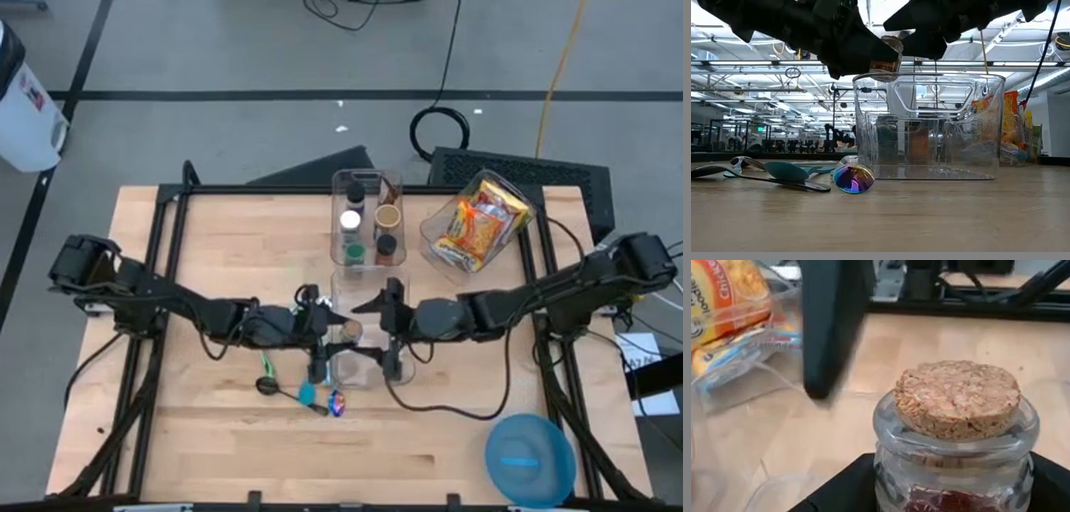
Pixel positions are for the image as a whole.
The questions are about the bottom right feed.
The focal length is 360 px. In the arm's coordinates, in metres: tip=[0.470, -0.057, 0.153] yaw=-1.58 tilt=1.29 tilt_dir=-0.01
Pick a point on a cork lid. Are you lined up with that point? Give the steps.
Cork lid: at (957, 398)
Where the gripper would land, going straight down: (944, 463)
Offset right in the picture ≈ -0.001 m
Offset up in the picture ≈ -0.015 m (measured parallel to the ground, though from here the point appears above the landing spot)
Picture right, in the arm's axes = (cos(yaw), sin(yaw)) = (cos(-1.58), sin(-1.58)) = (-0.009, -1.000)
Picture up, in the arm's axes = (-sin(yaw), cos(yaw)) = (1.000, -0.009)
Move = offset right × picture right + offset up × picture up = -0.001 × (-0.009, -1.000) + (-0.015) × (1.000, -0.009) = (-0.015, 0.001) m
Goal = tip + move = (0.470, -0.057) + (-0.015, 0.001) = (0.455, -0.056) m
Length of the move = √((-0.015)² + 0.001²) = 0.015 m
Lined up (within 0.02 m)? 0.015 < 0.02, so yes
